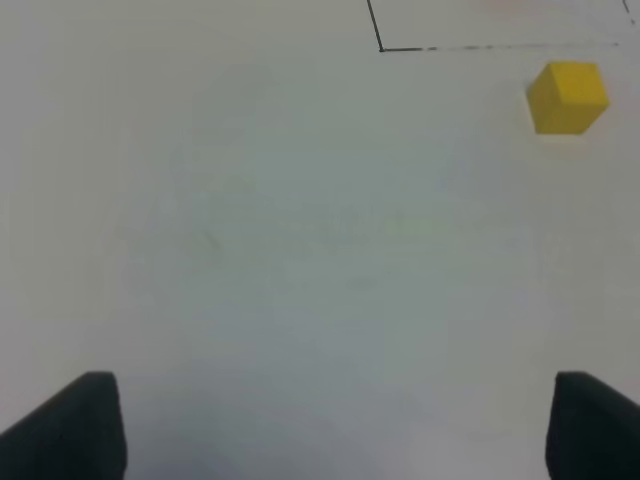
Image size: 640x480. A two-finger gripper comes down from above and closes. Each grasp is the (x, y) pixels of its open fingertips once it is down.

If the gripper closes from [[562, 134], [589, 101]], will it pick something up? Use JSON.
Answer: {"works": false, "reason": "finger_hits_object"}

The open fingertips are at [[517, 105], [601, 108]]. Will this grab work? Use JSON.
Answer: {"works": true}

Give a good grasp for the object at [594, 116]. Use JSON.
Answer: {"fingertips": [[525, 66], [585, 151]]}

